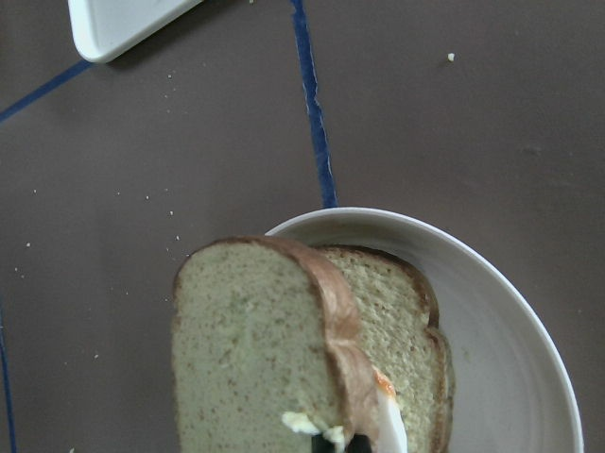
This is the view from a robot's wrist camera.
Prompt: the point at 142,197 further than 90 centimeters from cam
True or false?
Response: False.

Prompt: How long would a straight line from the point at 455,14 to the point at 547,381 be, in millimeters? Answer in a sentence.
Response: The distance separating the point at 455,14 and the point at 547,381 is roughly 191 millimeters.

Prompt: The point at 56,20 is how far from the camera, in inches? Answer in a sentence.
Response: The distance between the lens and the point at 56,20 is 16.5 inches.

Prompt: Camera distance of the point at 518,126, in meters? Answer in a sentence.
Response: The point at 518,126 is at a depth of 0.215 meters.

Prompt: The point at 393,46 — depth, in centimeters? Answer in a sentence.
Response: The depth of the point at 393,46 is 24.5 centimeters.

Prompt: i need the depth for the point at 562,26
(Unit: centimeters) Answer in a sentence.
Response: From the lens, the point at 562,26 is about 20.7 centimeters away.

